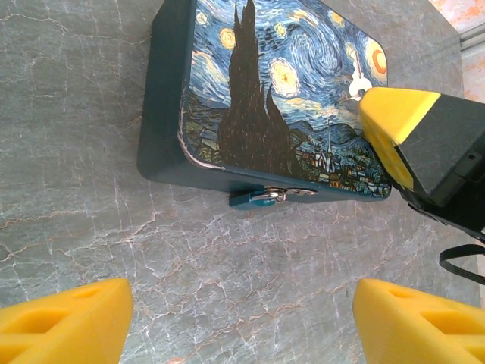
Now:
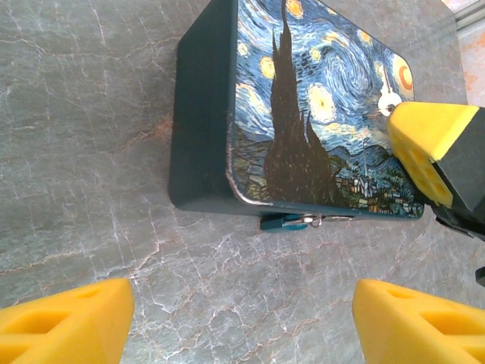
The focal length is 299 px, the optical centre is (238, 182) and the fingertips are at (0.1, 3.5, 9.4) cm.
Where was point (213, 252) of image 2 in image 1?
[204, 228]
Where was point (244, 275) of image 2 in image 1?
[232, 254]
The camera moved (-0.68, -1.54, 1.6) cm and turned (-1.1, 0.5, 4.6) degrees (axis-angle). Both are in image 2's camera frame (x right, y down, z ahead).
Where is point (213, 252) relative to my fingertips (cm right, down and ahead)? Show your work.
In image 1: (204, 228)
Lens distortion: small
With the camera's turn undone = (204, 228) rotated by (1.1, -0.5, -4.6) degrees = (205, 225)
Shift in y = 225 - 252 = -27 px
Pixels from centre = 225 - 182 = 43 px
Depth = (focal length * move down - pixels from centre * move ahead) / shift = (299 * (-1.54) - 43 * 1.6) / (-27) = (-460.46 - 68.8) / (-27) = -529.26 / (-27) = 19.6 cm
Right of the camera = (x - centre x) * depth / focal length = (213 - 238) * 19.6 / 299 = -1.6 cm
Down from the camera = (y - centre y) * depth / focal length = (252 - 182) * 19.6 / 299 = 4.6 cm
From the fingertips = (right, down, depth) - fingertips = (-1.6, 4.6, 19.6) - (0.1, 3.5, 9.4) = (-1.7, 1.1, 10.2) cm
Between the fingers? no
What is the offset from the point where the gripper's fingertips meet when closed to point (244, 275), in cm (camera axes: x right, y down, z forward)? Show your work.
In image 1: (232, 254)
Lens distortion: small
With the camera's turn undone = (232, 254) rotated by (1.1, -0.5, -4.6) degrees = (235, 248)
Shift in y = 248 - 275 = -27 px
Pixels from centre = 248 - 182 = 66 px
Depth = (focal length * move down - pixels from centre * move ahead) / shift = (299 * (-1.54) - 66 * 1.6) / (-27) = (-460.46 - 105.6) / (-27) = -566.06 / (-27) = 21.0 cm
Right of the camera = (x - centre x) * depth / focal length = (244 - 238) * 21.0 / 299 = 0.4 cm
Down from the camera = (y - centre y) * depth / focal length = (275 - 182) * 21.0 / 299 = 6.5 cm
From the fingertips = (right, down, depth) - fingertips = (0.4, 6.5, 21.0) - (0.1, 3.5, 9.4) = (0.3, 3.0, 11.6) cm
Between the fingers? no
